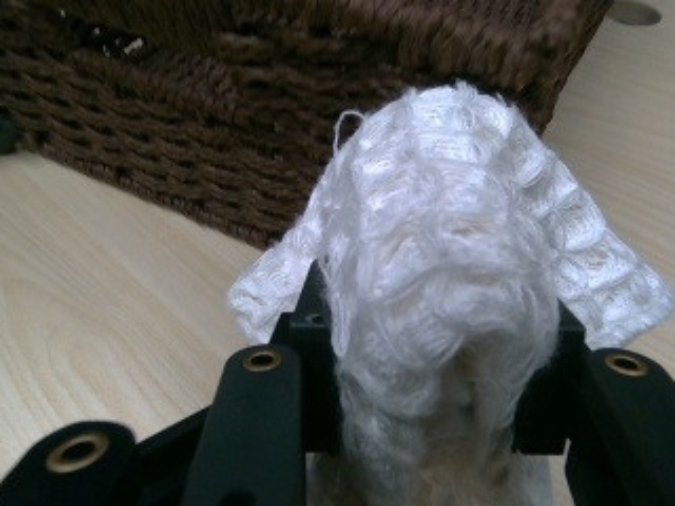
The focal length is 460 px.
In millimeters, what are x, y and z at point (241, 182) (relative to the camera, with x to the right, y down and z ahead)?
(-38, -28, 186)

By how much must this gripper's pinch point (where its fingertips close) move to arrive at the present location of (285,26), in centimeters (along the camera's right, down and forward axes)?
(-3.0, -6.3, 0.3)

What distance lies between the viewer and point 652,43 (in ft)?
1.068

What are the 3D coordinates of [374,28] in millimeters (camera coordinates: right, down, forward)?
(8, -50, 101)

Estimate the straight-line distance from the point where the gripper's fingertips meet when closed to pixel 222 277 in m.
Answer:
0.117

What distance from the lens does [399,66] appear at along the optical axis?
10.7 centimetres

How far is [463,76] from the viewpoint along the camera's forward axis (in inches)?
3.34

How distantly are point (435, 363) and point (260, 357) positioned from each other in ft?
0.087

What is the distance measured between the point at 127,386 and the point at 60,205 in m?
0.112

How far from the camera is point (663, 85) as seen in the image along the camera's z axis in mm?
292

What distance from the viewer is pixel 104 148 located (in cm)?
22.0

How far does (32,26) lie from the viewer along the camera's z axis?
17.8 cm

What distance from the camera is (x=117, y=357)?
0.186m

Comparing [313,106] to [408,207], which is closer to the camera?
[408,207]

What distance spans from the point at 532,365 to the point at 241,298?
6.4 centimetres

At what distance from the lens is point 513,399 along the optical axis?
0.072m

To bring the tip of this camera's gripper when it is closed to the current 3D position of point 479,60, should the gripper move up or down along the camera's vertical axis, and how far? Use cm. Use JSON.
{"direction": "up", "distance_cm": 4.7}

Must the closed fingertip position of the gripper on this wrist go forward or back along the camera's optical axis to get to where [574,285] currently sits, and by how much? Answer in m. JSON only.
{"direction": "back", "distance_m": 0.023}

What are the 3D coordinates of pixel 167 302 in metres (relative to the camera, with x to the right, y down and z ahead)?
(-0.072, 0.021, 0.200)

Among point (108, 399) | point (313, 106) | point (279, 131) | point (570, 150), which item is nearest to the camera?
point (313, 106)

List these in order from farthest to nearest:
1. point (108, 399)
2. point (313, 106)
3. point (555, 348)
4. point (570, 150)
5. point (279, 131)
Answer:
point (570, 150) → point (108, 399) → point (279, 131) → point (313, 106) → point (555, 348)

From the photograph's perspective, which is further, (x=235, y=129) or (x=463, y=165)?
(x=235, y=129)

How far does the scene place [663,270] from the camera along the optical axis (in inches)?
7.88

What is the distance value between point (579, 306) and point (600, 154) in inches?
8.01

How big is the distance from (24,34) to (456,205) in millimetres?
197

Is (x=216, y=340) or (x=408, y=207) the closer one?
(x=408, y=207)
